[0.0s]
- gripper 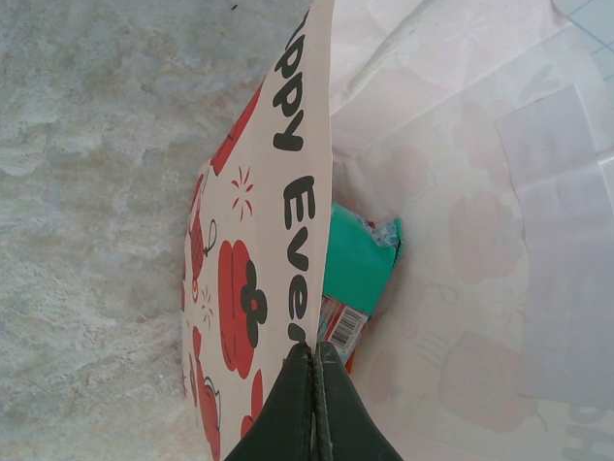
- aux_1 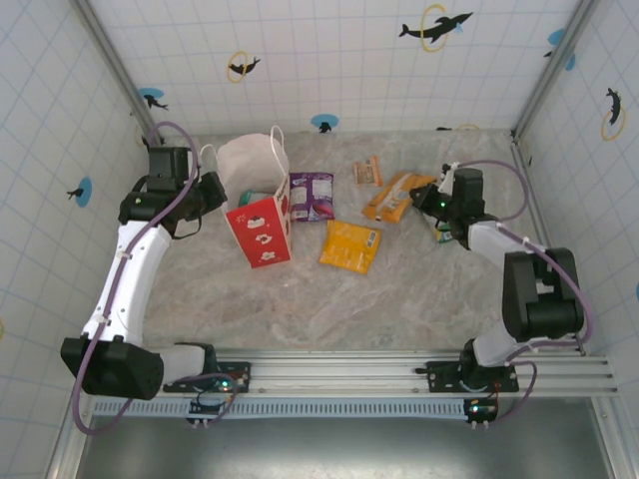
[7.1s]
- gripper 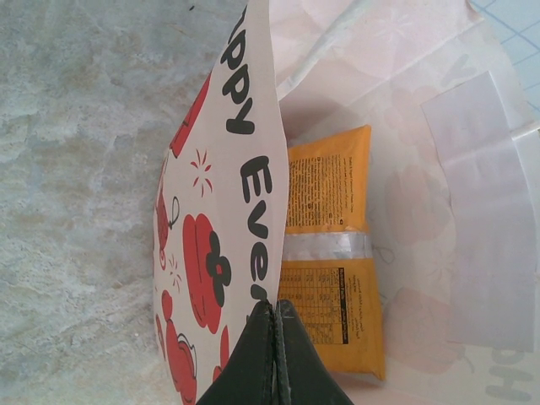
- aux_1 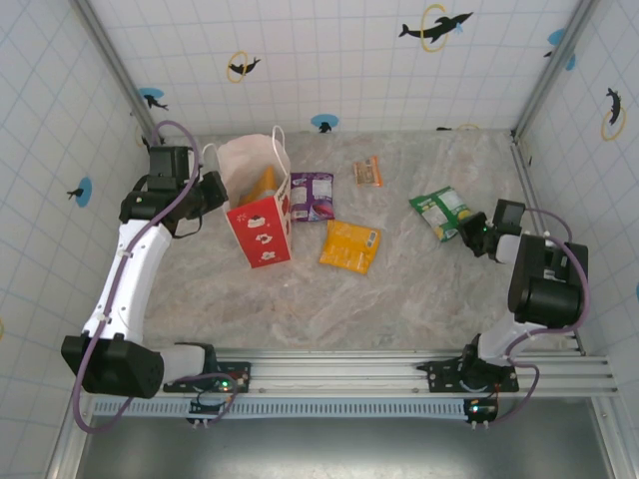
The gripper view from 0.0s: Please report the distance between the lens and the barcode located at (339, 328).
27.5 cm.

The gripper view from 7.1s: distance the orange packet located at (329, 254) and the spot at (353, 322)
4.4 cm.

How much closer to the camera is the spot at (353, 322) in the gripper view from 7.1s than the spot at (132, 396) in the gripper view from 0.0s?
9.3 cm.

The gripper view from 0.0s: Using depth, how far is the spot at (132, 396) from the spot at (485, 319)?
26.3 cm.

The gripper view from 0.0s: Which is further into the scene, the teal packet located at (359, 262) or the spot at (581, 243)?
The teal packet located at (359, 262).

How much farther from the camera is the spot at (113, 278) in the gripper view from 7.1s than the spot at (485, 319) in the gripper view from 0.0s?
9.2 cm.

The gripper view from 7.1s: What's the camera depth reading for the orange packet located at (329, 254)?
20.8 cm.

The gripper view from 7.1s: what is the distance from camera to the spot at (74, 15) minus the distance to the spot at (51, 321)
5.7 cm.

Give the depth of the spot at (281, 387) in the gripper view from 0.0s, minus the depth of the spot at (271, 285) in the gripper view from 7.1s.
-2.7 cm.

